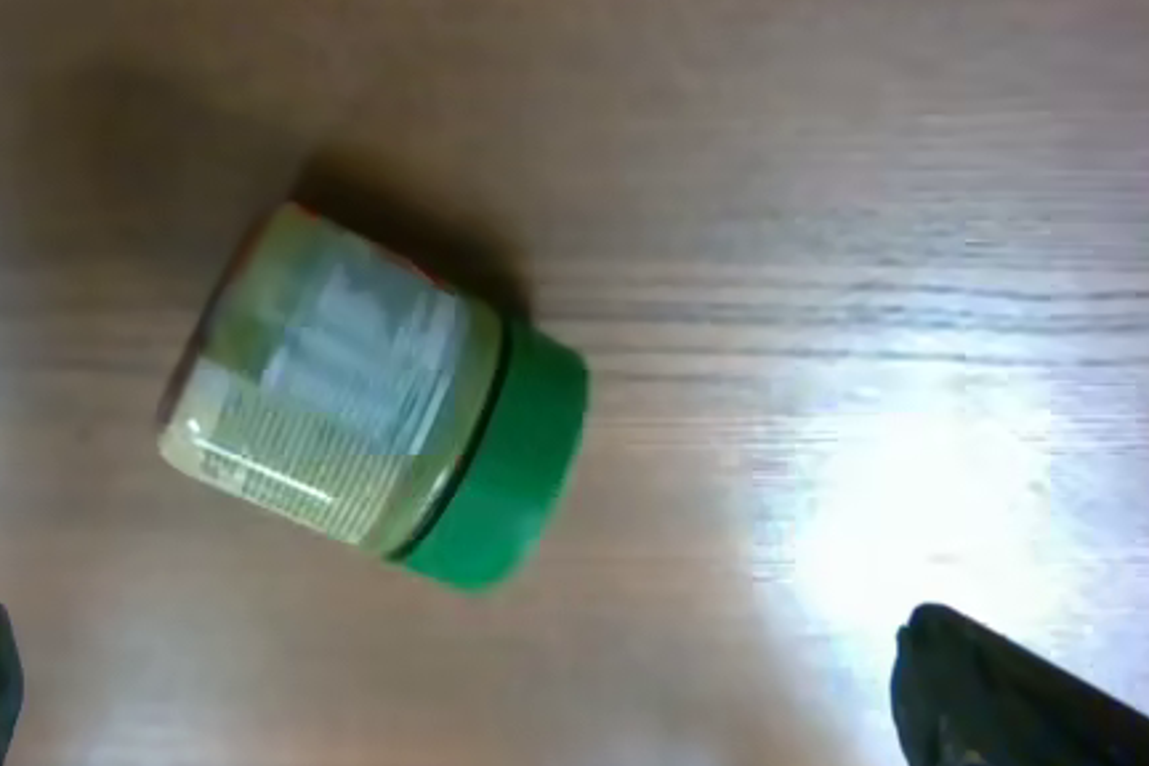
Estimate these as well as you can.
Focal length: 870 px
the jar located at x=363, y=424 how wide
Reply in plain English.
The real-world width of the jar located at x=363, y=424 is close to 6.3 centimeters.
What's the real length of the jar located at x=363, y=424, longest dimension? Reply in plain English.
The length of the jar located at x=363, y=424 is about 9.0 centimeters.
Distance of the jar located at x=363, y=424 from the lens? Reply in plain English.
Seen from the camera, the jar located at x=363, y=424 lies at a depth of 18.6 centimeters.
